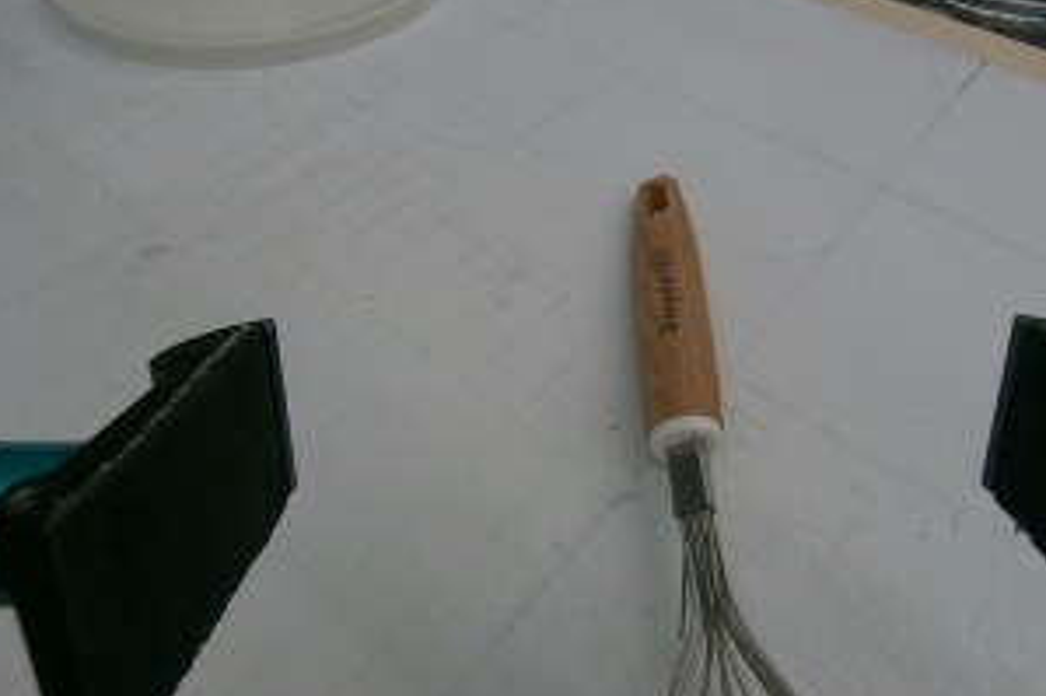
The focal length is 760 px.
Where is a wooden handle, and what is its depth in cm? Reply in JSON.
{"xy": [676, 348], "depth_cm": 21.9}
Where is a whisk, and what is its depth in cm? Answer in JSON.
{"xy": [729, 676], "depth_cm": 17.4}
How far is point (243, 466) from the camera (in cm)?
7.9
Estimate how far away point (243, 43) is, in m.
0.347
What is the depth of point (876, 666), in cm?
17.7
